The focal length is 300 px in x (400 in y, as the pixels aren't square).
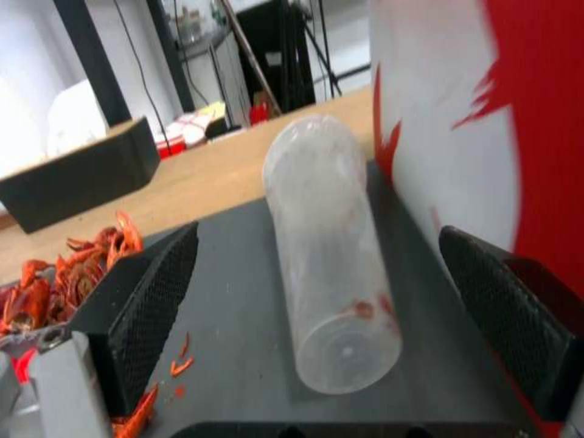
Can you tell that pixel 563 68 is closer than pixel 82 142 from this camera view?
Yes

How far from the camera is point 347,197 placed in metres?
0.19

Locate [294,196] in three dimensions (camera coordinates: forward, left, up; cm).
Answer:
(21.0, -0.1, 1.2)

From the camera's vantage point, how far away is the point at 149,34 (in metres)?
1.01

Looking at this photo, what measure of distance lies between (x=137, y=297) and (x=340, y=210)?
130 mm

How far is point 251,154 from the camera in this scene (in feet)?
1.61

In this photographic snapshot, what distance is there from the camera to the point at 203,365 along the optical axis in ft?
0.72

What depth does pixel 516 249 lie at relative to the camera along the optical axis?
11.6cm

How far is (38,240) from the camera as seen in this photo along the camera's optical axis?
47.7 centimetres

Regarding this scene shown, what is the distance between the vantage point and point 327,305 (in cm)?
15.0

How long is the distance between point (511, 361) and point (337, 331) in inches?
2.94

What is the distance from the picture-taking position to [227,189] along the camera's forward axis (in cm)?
42.1

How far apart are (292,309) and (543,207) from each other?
4.85 inches

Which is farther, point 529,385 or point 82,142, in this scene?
point 82,142

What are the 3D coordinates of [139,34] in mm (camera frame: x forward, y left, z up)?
(937, 492, 441)

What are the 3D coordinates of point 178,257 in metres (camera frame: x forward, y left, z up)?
(0.102, 0.040, -0.010)

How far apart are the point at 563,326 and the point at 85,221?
0.58m

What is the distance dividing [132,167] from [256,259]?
0.34 metres

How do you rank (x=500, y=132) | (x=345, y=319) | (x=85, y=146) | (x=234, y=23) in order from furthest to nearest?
1. (x=234, y=23)
2. (x=85, y=146)
3. (x=345, y=319)
4. (x=500, y=132)

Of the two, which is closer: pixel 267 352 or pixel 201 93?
pixel 267 352

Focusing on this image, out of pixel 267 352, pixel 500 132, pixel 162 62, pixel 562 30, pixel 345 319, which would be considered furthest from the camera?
pixel 162 62

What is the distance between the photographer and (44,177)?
48.5 cm

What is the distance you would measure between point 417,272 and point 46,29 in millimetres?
801
